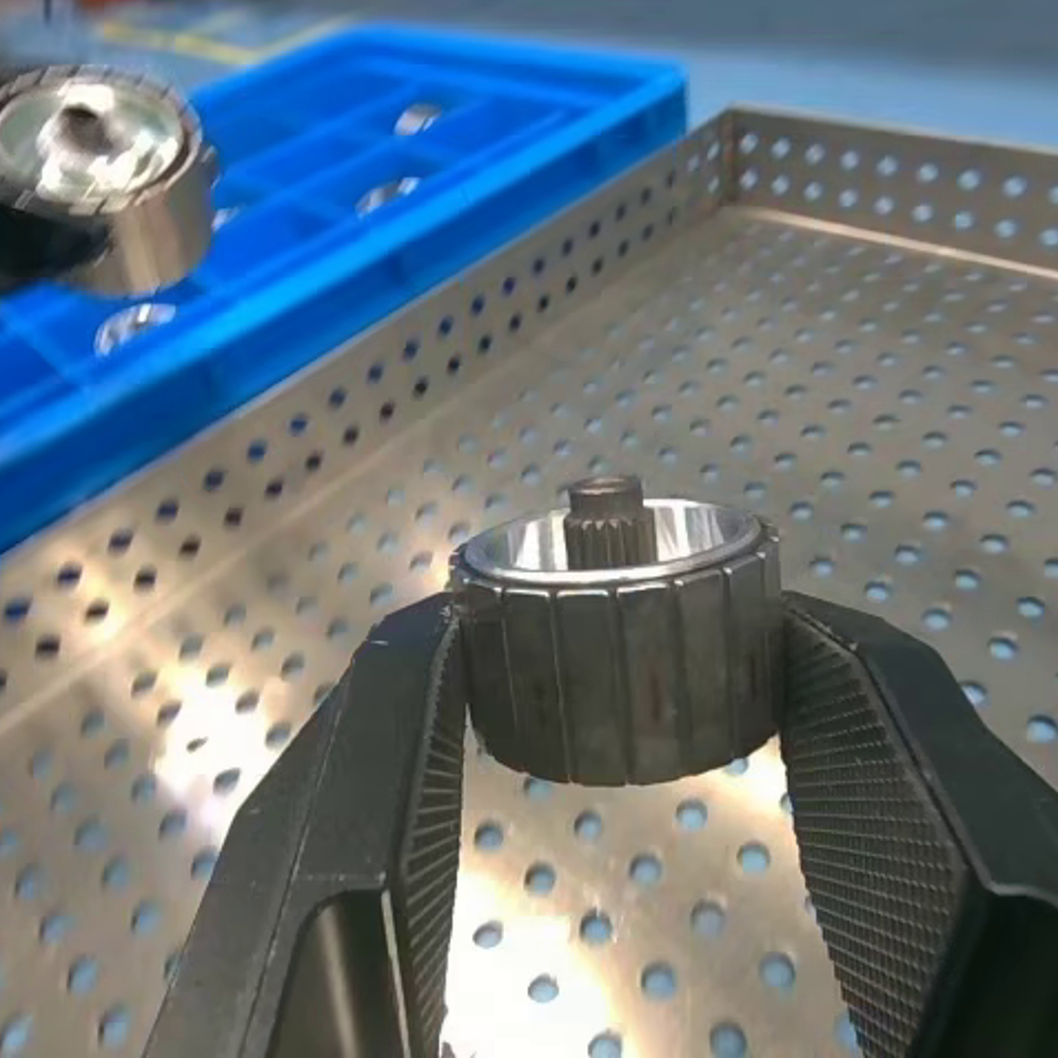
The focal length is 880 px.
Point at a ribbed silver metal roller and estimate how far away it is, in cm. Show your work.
Position in the image: (622, 668)
Edges: (466, 642), (782, 621)
Apparent size = √((782 − 466)² + (642 − 621)²) = 317 px
Actual size ≈ 3.2 cm
Distance = focal length × actual size ÷ apparent size = 880 × 3.2 ÷ 317 = 8.9 cm
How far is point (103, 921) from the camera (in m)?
0.200
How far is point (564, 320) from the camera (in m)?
0.357
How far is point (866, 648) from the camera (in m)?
0.076
